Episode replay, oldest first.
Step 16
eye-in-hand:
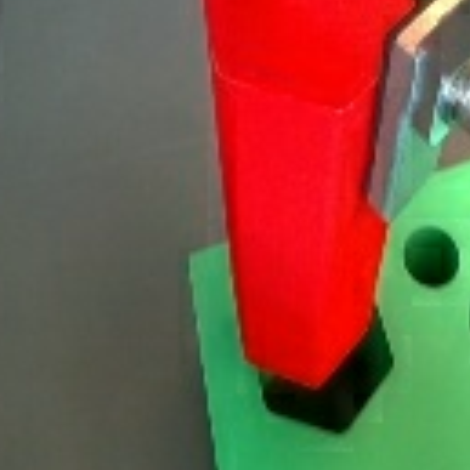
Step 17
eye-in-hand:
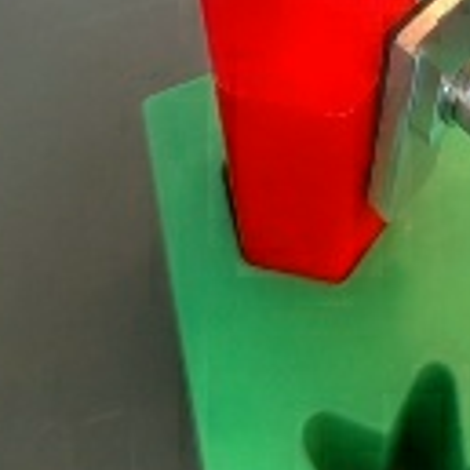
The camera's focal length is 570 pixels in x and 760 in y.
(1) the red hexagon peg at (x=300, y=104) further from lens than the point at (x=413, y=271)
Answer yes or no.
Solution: No
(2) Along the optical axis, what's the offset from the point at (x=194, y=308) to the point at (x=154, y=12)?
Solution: It's 0.125 metres farther away.
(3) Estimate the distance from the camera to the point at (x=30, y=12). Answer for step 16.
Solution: Depth: 0.397 metres.
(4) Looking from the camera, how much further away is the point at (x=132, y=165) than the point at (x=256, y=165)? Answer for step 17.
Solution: The gap is 0.117 metres.
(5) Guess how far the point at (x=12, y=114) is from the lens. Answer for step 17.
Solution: Roughly 0.262 metres from the viewpoint.
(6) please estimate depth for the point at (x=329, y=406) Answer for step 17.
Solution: Maybe 0.135 metres.
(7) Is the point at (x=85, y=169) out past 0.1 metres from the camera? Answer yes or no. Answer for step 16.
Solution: Yes
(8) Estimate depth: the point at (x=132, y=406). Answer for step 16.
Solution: 0.262 metres from the camera.
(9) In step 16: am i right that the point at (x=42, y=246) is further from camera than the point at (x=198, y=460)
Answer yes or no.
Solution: Yes
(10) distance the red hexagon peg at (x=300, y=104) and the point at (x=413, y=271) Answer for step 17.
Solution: It's about 0.058 metres.
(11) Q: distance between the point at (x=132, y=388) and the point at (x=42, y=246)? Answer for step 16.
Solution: Best guess: 0.084 metres.
